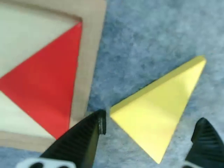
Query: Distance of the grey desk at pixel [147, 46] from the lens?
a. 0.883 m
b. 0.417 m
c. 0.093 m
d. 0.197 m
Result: c
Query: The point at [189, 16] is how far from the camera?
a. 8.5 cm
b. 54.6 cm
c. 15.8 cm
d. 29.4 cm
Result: a
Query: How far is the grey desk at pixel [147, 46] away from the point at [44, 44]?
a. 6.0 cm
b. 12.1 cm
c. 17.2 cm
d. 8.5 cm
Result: a
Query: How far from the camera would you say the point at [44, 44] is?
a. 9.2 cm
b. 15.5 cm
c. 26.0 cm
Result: a
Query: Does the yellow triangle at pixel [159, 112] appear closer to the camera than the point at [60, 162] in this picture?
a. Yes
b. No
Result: b
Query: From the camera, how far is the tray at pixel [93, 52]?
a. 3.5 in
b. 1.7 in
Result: a
